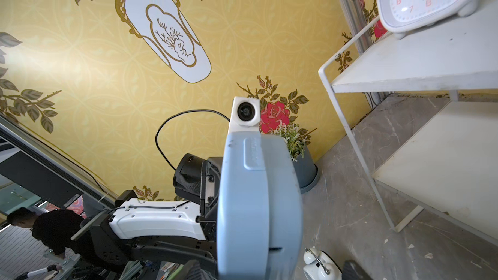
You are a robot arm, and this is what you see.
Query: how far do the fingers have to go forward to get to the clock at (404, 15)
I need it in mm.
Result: about 183 millimeters
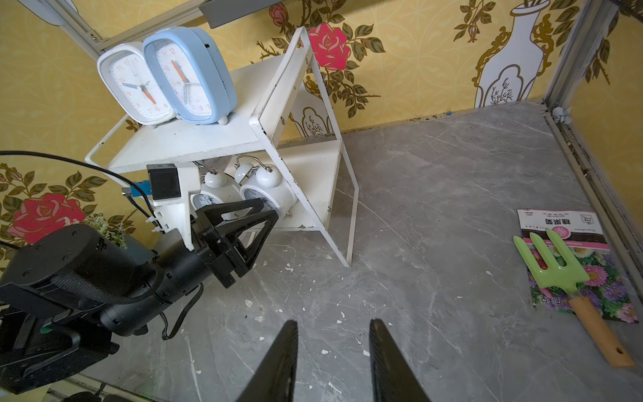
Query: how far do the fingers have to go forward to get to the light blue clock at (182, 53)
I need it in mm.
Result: about 224 millimeters
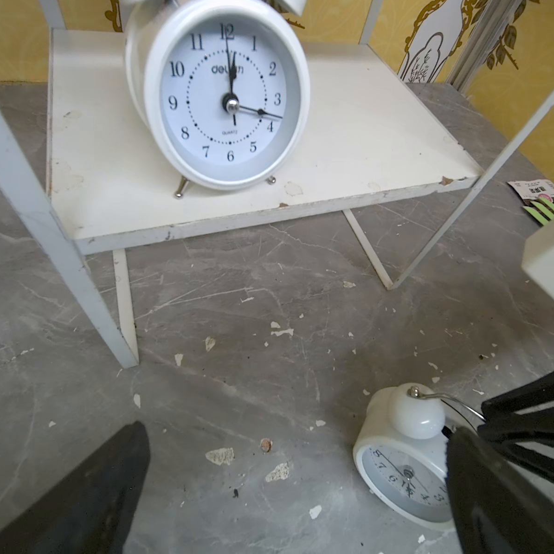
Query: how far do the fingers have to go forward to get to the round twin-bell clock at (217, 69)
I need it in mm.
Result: about 92 millimeters
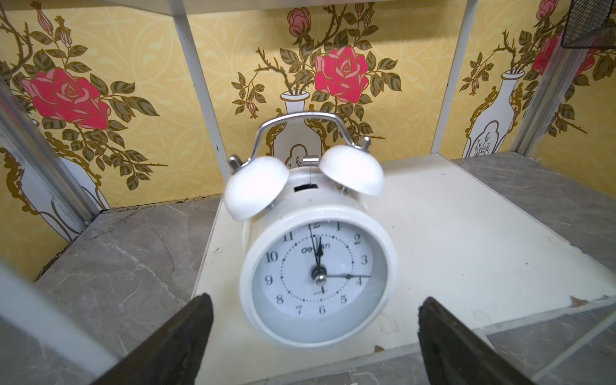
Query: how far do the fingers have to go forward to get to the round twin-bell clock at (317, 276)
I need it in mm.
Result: about 10 millimeters
